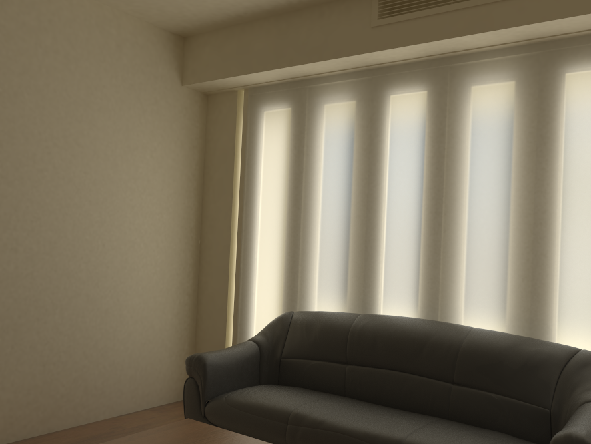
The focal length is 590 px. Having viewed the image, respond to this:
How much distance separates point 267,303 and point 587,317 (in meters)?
2.24

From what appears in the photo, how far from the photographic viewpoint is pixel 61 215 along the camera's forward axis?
157 inches

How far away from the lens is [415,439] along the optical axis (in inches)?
109

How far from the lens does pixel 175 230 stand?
4.82m

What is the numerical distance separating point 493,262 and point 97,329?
2.75 meters

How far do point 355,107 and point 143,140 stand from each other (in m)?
1.64

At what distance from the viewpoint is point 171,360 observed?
15.8 ft

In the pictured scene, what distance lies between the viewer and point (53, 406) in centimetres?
394

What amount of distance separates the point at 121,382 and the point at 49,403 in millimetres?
586

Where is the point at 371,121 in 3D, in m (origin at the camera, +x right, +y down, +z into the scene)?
(0.53, -0.70, 4.14)

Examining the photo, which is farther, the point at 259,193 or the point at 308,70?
the point at 259,193

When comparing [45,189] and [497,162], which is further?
[45,189]

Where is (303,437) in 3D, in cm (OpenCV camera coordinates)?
(4, 112, 305)

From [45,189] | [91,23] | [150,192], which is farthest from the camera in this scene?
[150,192]

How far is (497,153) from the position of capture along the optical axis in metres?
3.62

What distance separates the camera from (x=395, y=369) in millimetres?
3461

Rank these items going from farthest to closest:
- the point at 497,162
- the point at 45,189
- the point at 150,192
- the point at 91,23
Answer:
the point at 150,192, the point at 91,23, the point at 45,189, the point at 497,162

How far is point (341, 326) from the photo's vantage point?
375 centimetres

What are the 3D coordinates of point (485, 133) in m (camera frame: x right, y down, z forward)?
(1.17, -0.54, 3.66)

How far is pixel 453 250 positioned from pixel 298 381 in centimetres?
130

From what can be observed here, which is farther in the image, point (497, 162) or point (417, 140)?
point (417, 140)

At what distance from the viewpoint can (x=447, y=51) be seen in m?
3.75

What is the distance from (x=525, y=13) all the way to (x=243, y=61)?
2044 mm
